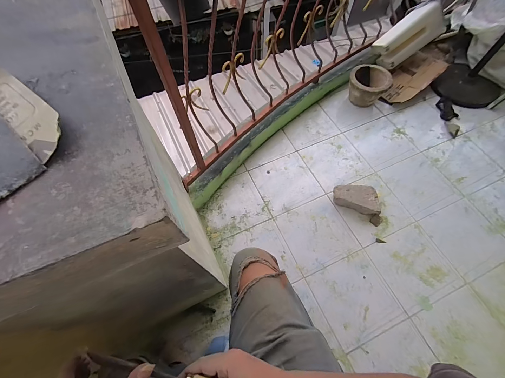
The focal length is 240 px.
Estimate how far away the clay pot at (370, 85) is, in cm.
145.5
